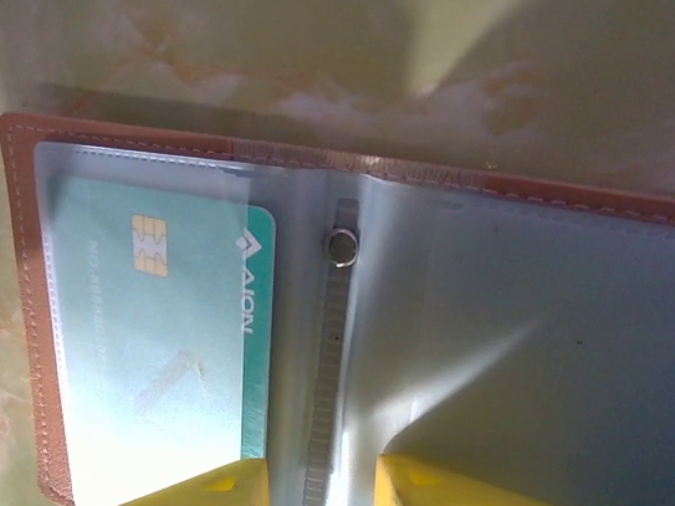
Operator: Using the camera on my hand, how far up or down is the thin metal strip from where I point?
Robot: Up by 2 centimeters
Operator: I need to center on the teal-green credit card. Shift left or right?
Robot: Left
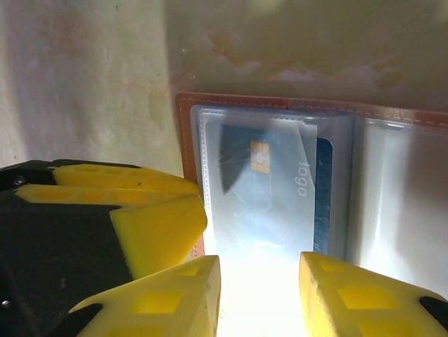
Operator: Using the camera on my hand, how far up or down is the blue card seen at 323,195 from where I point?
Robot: Up by 2 centimeters
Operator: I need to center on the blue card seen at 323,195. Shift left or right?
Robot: Right
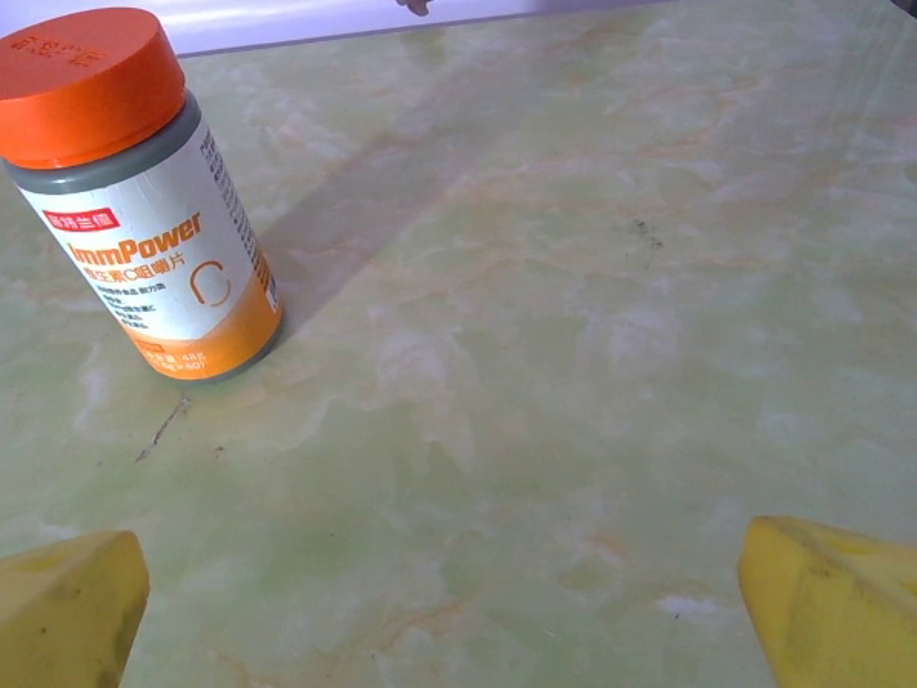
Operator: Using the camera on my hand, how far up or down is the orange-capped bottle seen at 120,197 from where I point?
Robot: Up by 4 centimeters
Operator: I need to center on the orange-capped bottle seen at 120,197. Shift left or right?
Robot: Left
